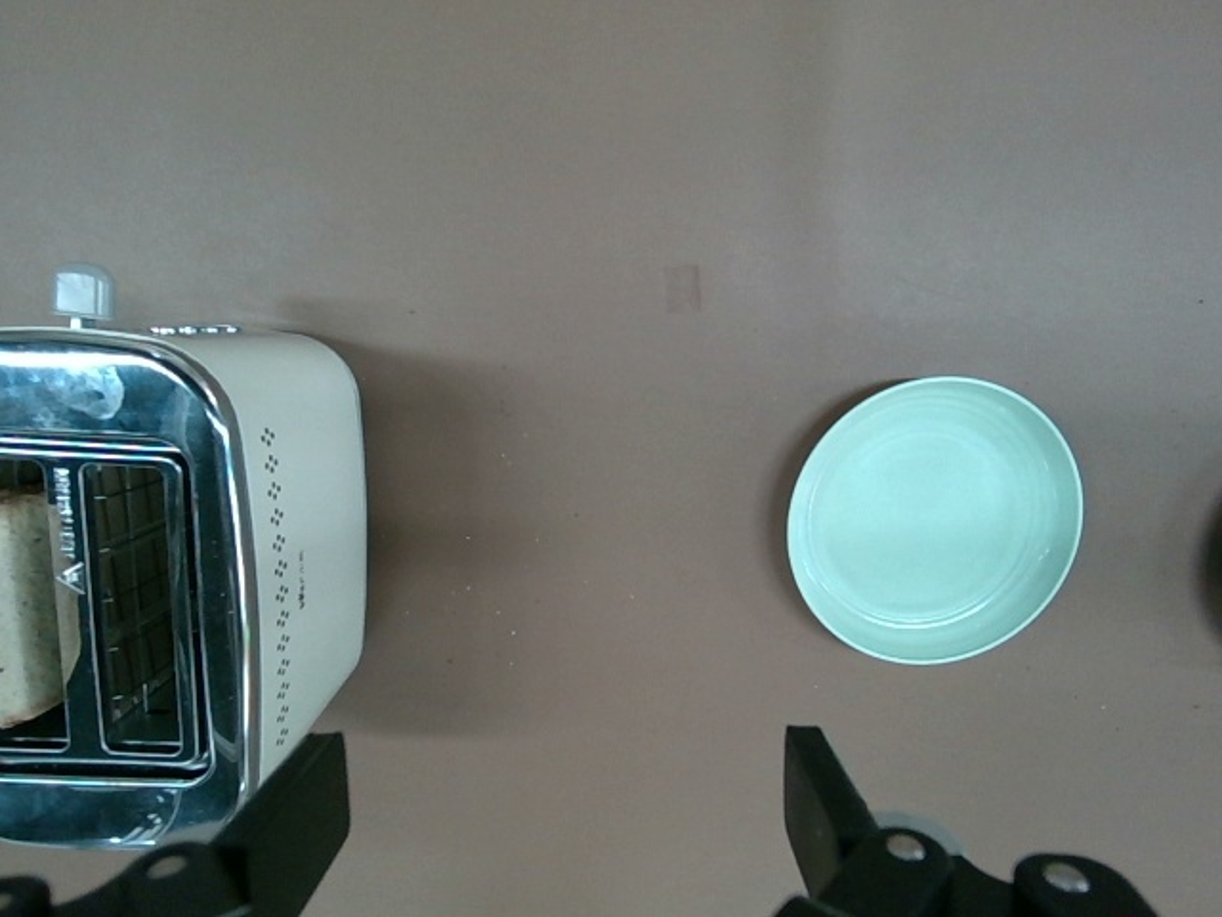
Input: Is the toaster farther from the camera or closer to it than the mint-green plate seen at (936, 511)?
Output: closer
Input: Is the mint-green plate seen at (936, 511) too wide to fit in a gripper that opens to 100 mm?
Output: yes
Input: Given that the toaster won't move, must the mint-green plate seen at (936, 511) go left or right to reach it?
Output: left
